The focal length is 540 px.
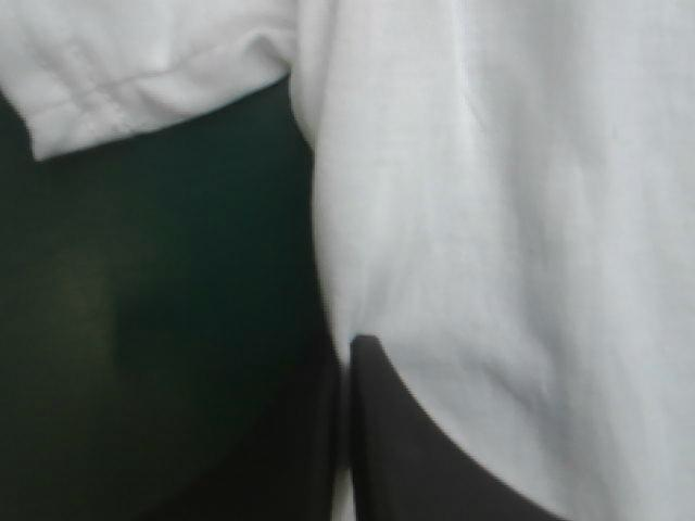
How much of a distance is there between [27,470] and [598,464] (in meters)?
0.133

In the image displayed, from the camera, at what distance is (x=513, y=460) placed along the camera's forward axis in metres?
0.128

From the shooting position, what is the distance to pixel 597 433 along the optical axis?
12.8cm

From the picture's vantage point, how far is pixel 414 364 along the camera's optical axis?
12.3 cm

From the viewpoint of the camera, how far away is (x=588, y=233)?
12.5 centimetres

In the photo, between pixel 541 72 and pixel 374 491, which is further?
pixel 541 72

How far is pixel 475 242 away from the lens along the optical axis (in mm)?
126

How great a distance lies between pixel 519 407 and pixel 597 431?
0.019 metres

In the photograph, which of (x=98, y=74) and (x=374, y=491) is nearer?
(x=374, y=491)

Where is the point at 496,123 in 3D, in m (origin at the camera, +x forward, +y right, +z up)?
(0.125, 0.036, 0.026)

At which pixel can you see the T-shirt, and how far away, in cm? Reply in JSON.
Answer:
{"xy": [498, 195], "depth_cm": 12.6}

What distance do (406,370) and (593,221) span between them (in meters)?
0.055

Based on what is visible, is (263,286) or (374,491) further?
(263,286)

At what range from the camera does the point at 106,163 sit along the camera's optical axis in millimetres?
113

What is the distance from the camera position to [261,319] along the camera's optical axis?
12.0 centimetres

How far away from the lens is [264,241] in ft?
0.382

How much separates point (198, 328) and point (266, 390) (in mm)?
21

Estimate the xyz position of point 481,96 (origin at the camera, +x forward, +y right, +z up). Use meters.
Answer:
(0.124, 0.032, 0.032)
